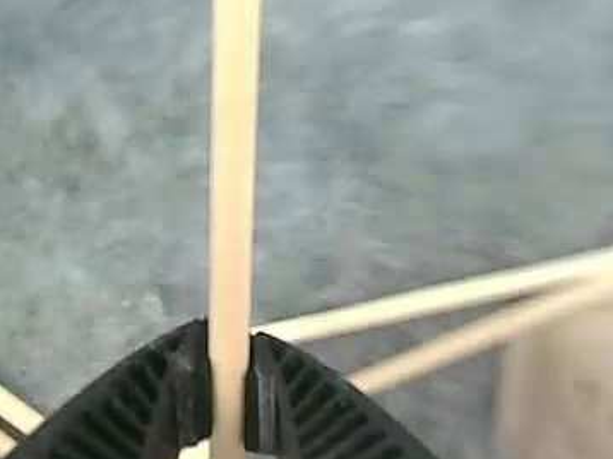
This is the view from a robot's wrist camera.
Distance of pixel (415, 250) relative to pixel (396, 168), in mm?
-> 25 millimetres
What's the range from the camera to pixel (557, 175)?
[A] 684 millimetres
[B] 401 millimetres
[C] 235 millimetres
-> C
How far does pixel (560, 115) sit from pixel (338, 338)?
[A] 50 millimetres
[B] 91 millimetres
-> B
Tell me the distance from the viewpoint to pixel (396, 168).
[A] 105 millimetres
[B] 220 millimetres
-> B
Report the depth value at pixel (350, 283).
[A] 154 millimetres
[B] 323 millimetres
[C] 223 millimetres
[D] 468 millimetres
-> C
Where along the depth axis is pixel (338, 338), counting from the camera?
[A] 226 millimetres
[B] 1186 millimetres
[C] 683 millimetres
[D] 393 millimetres
-> A
